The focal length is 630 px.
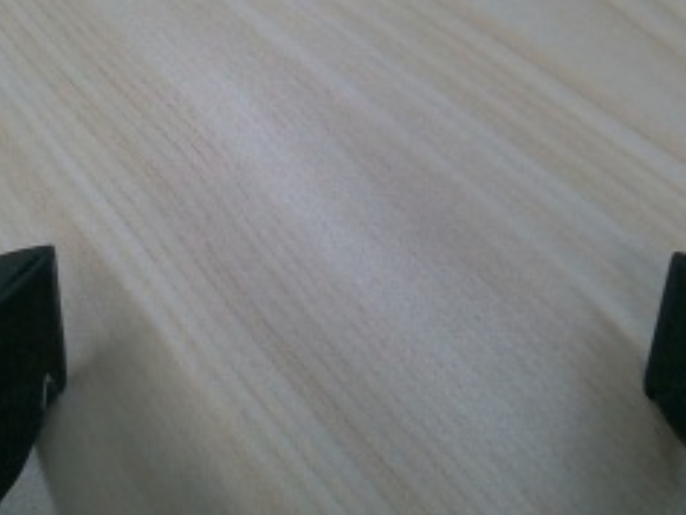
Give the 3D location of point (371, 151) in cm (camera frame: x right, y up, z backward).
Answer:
(0.5, 2.0, -11.7)

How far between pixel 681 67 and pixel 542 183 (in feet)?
0.14

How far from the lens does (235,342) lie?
100mm

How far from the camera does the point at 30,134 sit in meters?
0.11

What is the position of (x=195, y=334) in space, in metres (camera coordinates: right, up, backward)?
(-0.024, -0.012, -0.101)

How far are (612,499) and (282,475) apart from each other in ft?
0.15

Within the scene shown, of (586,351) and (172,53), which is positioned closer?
(586,351)

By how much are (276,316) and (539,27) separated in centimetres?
8.4

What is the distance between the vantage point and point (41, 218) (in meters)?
0.11

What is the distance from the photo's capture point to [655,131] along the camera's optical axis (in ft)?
0.40

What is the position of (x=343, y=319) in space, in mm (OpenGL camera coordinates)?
(0, -10, -103)

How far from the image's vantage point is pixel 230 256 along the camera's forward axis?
0.11 m

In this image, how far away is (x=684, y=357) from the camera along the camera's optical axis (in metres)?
0.08

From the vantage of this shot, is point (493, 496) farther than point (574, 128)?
No

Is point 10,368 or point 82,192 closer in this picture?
point 10,368

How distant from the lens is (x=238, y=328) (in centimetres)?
10.2

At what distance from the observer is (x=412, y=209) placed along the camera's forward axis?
4.43 inches

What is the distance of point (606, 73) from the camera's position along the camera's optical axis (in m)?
0.13

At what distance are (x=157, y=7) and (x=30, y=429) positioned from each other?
9.3 cm

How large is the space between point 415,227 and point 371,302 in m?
0.02

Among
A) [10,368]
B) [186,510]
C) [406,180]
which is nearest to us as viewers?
[10,368]

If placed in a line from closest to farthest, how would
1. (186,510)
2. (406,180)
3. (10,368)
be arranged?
(10,368) → (186,510) → (406,180)
